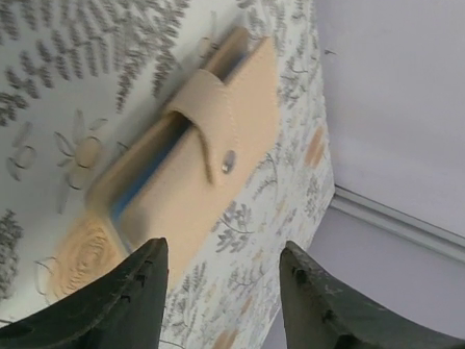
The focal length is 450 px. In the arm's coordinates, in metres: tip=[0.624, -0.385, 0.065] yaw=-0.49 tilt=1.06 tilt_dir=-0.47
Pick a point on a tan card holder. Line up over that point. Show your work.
Tan card holder: at (164, 199)
Where the gripper would land: (155, 215)
Gap right in the image ≈ 0.005 m
Gap up in the image ≈ 0.003 m
Image right, in the arm's axes = (cos(yaw), sin(yaw)) = (cos(-0.49), sin(-0.49)) = (0.882, -0.471)
Image up, in the arm's axes = (-sin(yaw), cos(yaw)) = (0.471, 0.882)
Move = gap right × image right + gap up × image up = 0.005 × (0.882, -0.471) + 0.003 × (0.471, 0.882) = (0.006, 0.000) m
Goal = tip + move = (0.624, -0.385) + (0.006, 0.000) = (0.630, -0.385) m
Length of the move = √(0.006² + 0.000²) = 0.006 m
Lined up to begin with (within 0.02 m)? 0.006 < 0.02, so yes
